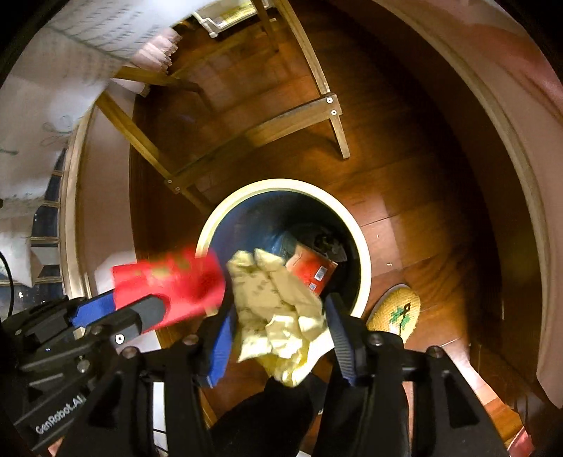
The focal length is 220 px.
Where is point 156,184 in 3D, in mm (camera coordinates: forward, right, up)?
(657, -448, 206)

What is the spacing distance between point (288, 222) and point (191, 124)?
0.524 metres

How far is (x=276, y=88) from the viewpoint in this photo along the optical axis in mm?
535

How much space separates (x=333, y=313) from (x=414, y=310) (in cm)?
39.2

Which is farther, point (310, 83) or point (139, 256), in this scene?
point (139, 256)

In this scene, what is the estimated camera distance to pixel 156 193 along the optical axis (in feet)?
2.146

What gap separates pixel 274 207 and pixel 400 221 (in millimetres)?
293

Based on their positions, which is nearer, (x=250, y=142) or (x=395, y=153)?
(x=250, y=142)

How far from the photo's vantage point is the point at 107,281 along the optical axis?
44.5 centimetres

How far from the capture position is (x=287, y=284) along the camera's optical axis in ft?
0.389

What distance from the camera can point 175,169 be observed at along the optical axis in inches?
17.13

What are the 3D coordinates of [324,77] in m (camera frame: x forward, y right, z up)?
(0.301, 0.075, 0.298)

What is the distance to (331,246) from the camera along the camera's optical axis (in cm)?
44.2

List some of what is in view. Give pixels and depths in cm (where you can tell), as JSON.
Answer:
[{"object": "yellow slipper", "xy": [395, 309], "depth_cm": 38.9}, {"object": "crumpled yellow paper", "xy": [277, 302], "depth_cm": 11.0}, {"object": "blurred red wrapper", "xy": [169, 281]}]

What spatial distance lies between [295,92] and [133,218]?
0.645m

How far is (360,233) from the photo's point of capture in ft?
0.770

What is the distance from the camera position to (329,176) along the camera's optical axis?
0.486 metres
